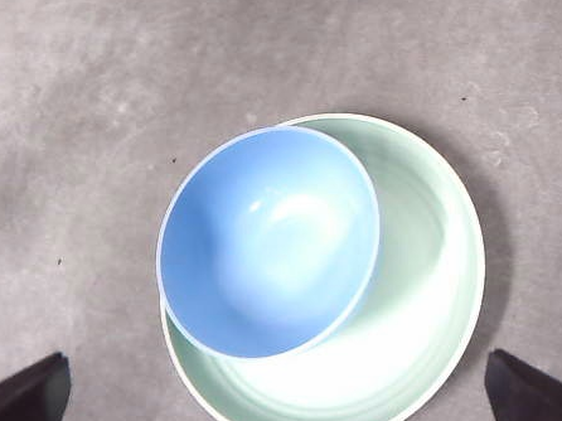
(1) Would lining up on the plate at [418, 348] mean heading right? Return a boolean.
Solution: true
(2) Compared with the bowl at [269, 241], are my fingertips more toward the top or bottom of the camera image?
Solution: bottom
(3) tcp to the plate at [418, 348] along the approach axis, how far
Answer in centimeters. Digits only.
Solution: 16.5
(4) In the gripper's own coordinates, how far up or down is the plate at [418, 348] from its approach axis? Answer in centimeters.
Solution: 10.1 down
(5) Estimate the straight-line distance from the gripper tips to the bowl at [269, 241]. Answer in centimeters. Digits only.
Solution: 25.1
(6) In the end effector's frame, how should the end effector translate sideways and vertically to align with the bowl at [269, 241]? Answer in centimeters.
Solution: 0.6 left and 6.8 down
